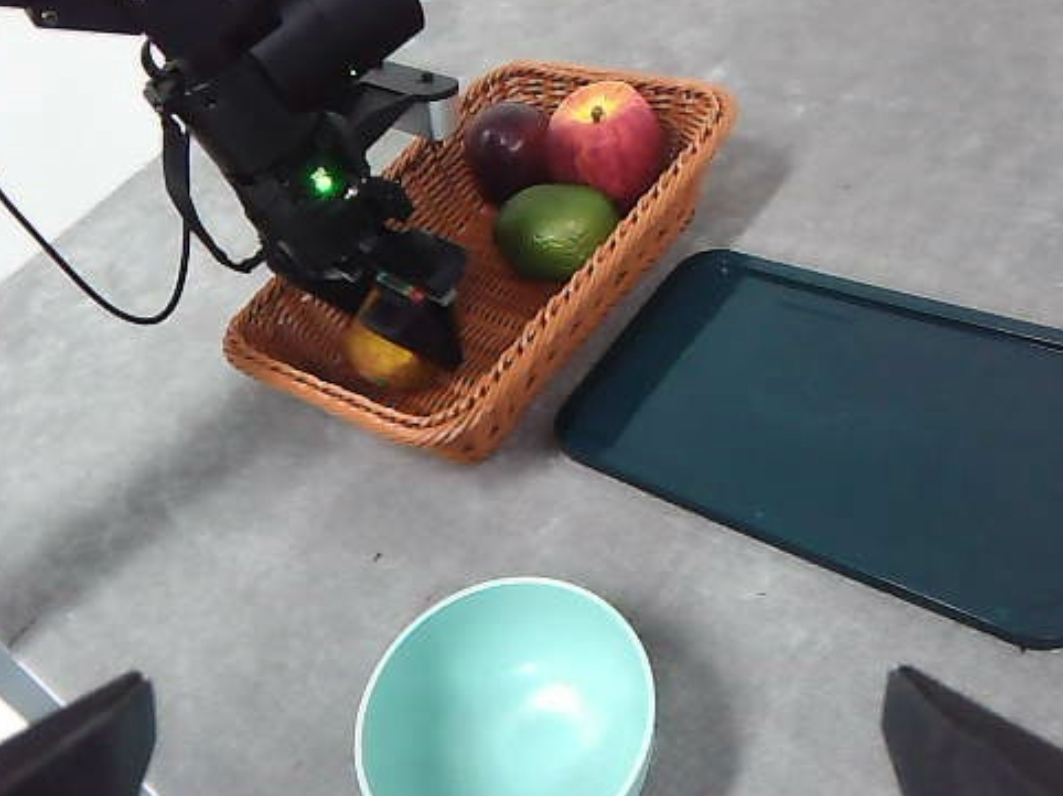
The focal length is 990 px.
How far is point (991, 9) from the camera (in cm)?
65.1
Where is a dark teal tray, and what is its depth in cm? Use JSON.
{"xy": [878, 433], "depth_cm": 47.0}
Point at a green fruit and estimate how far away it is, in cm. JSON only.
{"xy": [556, 228], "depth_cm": 55.0}
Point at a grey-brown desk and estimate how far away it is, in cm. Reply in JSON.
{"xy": [940, 135], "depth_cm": 59.0}
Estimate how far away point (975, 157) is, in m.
0.570
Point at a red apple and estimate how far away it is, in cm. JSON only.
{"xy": [605, 140], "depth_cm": 56.0}
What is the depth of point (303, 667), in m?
0.487
